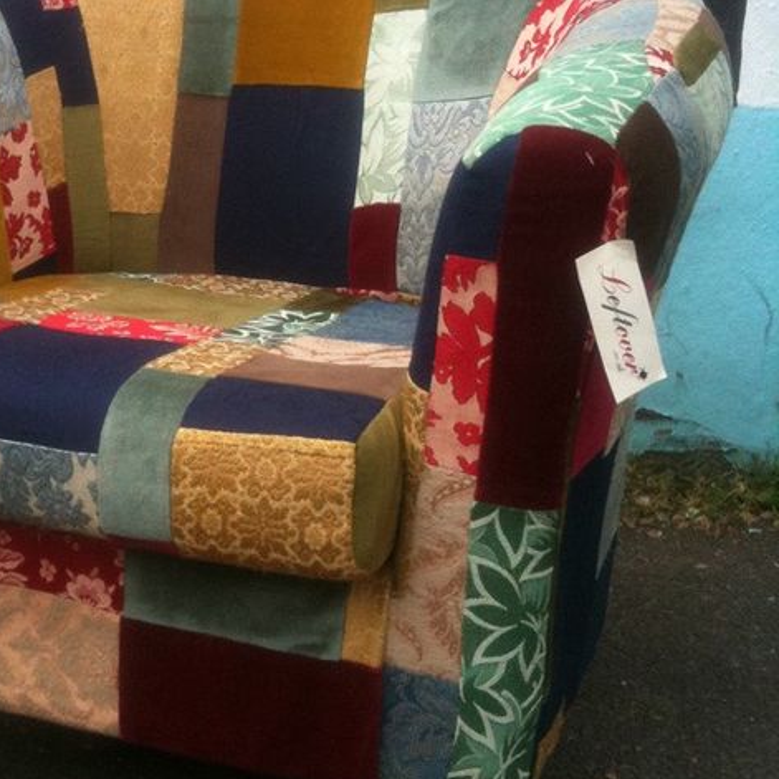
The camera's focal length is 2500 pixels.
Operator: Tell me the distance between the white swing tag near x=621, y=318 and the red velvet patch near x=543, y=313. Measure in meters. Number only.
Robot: 0.054
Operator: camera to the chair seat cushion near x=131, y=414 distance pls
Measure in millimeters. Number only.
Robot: 1850
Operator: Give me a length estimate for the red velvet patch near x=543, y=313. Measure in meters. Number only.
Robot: 0.263
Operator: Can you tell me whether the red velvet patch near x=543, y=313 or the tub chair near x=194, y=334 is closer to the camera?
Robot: red velvet patch
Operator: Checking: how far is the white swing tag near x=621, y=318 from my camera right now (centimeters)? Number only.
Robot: 172.2
